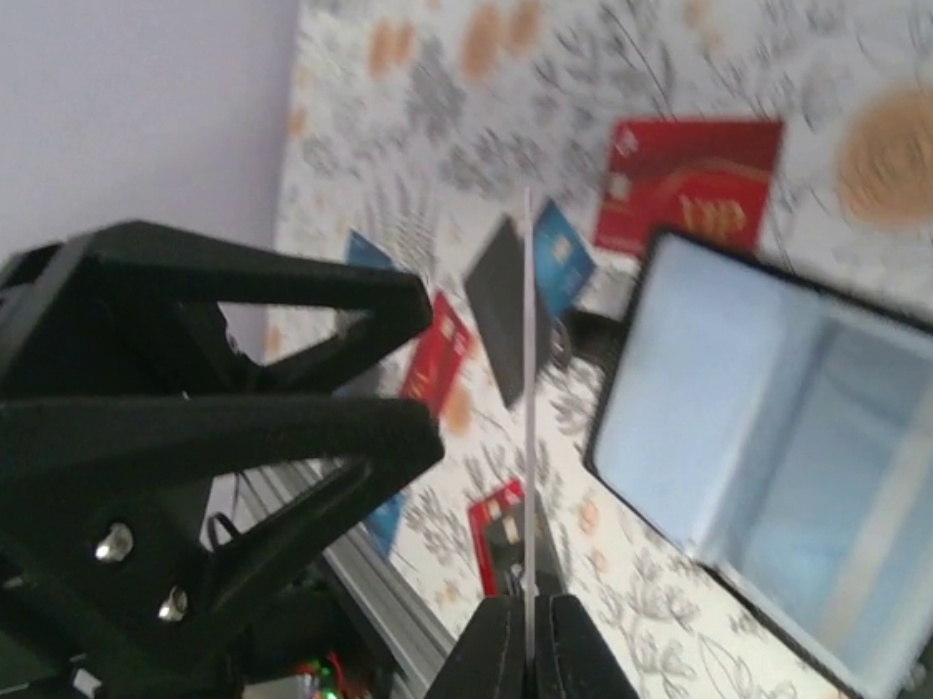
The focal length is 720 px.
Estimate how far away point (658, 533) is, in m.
0.270
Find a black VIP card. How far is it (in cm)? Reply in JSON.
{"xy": [495, 276], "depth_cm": 36.5}
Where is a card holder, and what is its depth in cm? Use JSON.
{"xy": [852, 450], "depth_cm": 19.9}
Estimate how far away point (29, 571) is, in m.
0.123
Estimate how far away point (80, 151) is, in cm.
61.9
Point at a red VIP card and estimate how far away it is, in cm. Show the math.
Position in the image: (691, 168)
Edge pixels: (688, 229), (689, 119)
Apparent span = sqrt((689 - 688)^2 + (229 - 119)^2) = 110 px
True span: about 4.0 cm
Distance = focal length * true span / apparent span = 720 * 4.0 / 110 = 26.2 cm
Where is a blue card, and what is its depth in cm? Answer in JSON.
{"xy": [565, 263], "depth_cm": 31.9}
